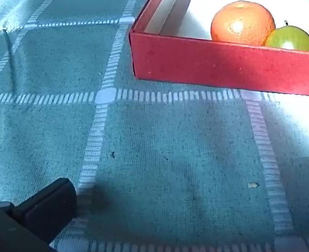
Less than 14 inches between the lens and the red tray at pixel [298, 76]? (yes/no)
Yes.
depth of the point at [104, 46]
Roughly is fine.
About 10 inches.
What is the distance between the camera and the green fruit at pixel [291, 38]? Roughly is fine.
About 8 inches.
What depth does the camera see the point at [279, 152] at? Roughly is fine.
About 7 inches.
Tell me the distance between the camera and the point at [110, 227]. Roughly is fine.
About 6 inches.
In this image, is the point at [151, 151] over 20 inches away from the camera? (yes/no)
No.
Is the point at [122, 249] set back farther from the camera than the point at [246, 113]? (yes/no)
No.
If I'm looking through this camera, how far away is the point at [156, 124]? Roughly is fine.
About 8 inches.
